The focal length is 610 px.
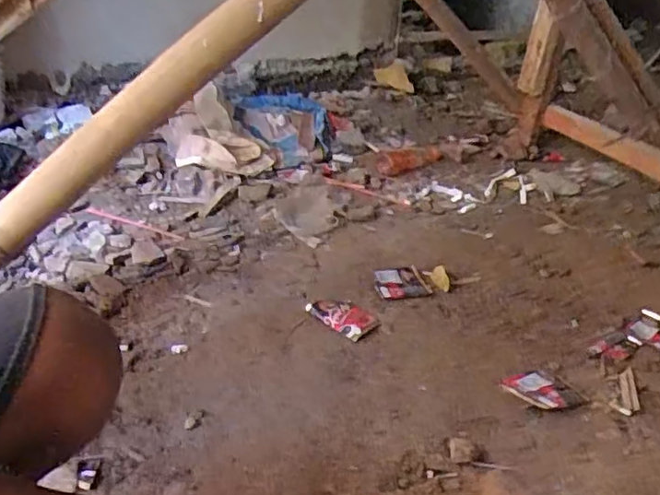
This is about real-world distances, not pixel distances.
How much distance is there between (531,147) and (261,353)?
112.6 centimetres

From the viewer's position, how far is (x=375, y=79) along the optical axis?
1.887 metres

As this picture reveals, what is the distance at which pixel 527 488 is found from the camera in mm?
770

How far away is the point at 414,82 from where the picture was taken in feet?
6.274

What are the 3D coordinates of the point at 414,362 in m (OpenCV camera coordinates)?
(0.129, 0.176, 0.938)

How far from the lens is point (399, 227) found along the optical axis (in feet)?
4.269

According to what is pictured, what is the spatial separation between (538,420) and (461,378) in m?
0.122

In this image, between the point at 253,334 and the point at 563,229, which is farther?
the point at 563,229

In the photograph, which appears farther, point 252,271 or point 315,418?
point 252,271

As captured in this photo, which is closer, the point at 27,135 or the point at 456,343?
the point at 456,343

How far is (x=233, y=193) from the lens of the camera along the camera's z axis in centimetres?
136.3

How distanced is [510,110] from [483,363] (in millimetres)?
1063

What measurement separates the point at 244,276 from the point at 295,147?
50.1cm

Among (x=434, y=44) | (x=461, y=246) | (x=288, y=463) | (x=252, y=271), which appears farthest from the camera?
(x=434, y=44)

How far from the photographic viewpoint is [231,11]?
23.03 inches

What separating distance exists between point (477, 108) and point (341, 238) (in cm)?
90.8

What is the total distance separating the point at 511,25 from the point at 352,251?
1591 millimetres

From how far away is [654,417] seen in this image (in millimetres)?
906

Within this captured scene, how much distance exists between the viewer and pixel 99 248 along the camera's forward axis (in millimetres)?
1119

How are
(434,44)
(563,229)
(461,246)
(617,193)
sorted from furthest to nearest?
(434,44) → (617,193) → (563,229) → (461,246)

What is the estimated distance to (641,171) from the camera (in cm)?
159.0

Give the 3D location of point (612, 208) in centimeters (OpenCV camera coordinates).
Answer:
(69.0, -9.5, 150.2)

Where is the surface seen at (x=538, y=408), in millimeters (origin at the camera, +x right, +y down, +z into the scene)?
(300, 232, 884)
